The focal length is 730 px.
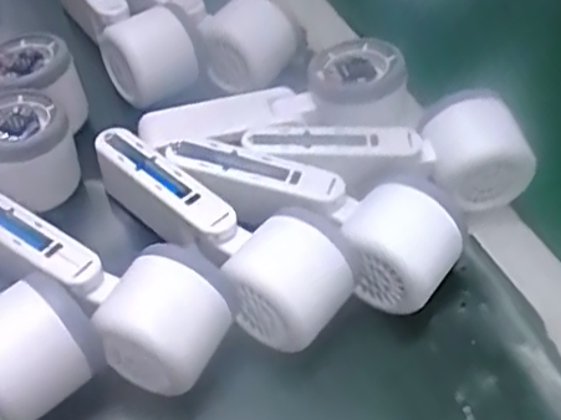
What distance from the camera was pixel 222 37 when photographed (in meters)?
0.475

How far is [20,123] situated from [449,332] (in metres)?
0.263

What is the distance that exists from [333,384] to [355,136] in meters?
0.141

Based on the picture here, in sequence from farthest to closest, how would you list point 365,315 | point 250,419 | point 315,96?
point 315,96, point 365,315, point 250,419

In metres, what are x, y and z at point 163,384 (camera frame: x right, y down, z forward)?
(-0.057, 0.086, 0.353)

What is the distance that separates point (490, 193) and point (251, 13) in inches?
7.56

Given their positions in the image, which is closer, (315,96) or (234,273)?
(234,273)

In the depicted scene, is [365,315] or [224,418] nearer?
[224,418]

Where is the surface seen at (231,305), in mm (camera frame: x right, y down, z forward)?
(-24, 48, 365)

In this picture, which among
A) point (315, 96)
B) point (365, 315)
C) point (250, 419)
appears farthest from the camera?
point (315, 96)

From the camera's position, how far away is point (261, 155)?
1.346 feet

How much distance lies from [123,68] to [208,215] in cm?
16.7

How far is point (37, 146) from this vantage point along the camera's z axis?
386 millimetres

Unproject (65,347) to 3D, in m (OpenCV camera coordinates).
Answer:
(-0.102, 0.065, 0.340)

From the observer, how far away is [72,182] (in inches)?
16.72

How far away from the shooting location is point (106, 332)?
0.343 m

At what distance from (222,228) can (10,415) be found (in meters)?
0.136

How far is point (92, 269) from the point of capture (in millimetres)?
355

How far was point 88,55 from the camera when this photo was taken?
501 mm

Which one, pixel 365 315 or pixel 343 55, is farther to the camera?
pixel 343 55

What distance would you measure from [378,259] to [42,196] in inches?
7.85

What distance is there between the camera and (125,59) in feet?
1.585

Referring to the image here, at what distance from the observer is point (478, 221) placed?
1.445ft
